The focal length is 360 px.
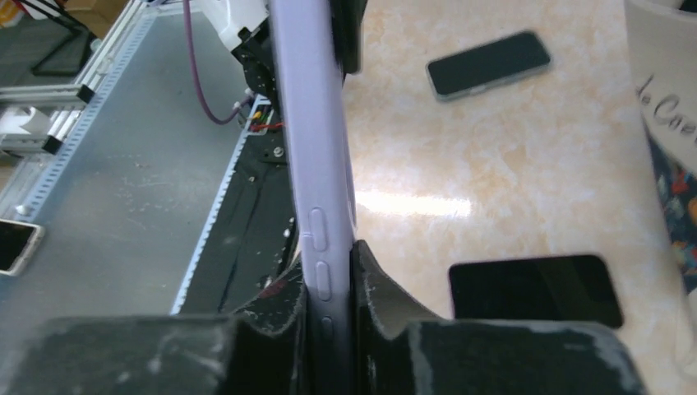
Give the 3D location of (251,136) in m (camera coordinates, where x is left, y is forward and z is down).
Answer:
(0.146, 0.532, -0.095)

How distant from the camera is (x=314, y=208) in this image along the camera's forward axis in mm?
88

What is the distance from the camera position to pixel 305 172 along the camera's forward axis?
3.41 inches

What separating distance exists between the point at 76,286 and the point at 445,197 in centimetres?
51.6

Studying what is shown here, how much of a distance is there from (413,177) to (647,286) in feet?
0.820

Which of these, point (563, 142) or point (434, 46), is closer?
point (563, 142)

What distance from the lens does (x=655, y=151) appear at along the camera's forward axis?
0.264 meters

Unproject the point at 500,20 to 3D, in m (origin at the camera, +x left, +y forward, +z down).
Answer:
(-0.220, 0.510, -0.259)

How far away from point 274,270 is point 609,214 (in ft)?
1.205

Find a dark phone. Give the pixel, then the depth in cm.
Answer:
[533, 290], 34.0 cm

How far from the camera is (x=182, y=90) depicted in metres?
0.632

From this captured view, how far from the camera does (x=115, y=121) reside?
643 millimetres

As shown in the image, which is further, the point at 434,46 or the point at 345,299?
the point at 434,46

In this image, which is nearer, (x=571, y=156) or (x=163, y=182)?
(x=571, y=156)

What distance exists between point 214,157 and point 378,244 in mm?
291

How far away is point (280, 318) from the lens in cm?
7.2

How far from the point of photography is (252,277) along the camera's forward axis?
43.1 cm

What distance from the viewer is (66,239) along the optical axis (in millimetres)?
541
